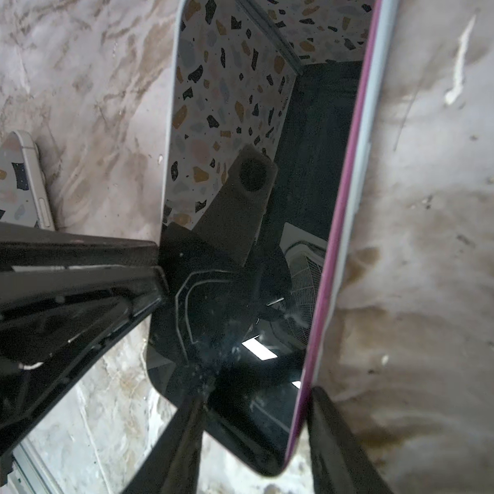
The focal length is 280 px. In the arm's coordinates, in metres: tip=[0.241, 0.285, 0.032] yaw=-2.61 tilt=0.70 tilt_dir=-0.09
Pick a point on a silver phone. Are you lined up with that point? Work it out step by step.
Silver phone: at (17, 180)
Where the gripper would land if lowered vertically: (254, 401)
Error right in the image ≈ -0.185 m
Error up in the image ≈ 0.084 m
Image right, in the arm's axes = (cos(yaw), sin(yaw)) = (cos(-2.61), sin(-2.61)) = (-0.862, -0.507)
Image up, in the arm's axes = (-sin(yaw), cos(yaw)) = (0.507, -0.862)
Move = error right × image right + error up × image up = -0.185 × (-0.862, -0.507) + 0.084 × (0.507, -0.862) = (0.202, 0.021) m
Target = tip + move = (0.241, 0.285) + (0.202, 0.021) = (0.443, 0.306) m
Length of the move = √(0.202² + 0.021²) = 0.203 m
Lined up (within 0.02 m)? 0.203 ≥ 0.02, so no
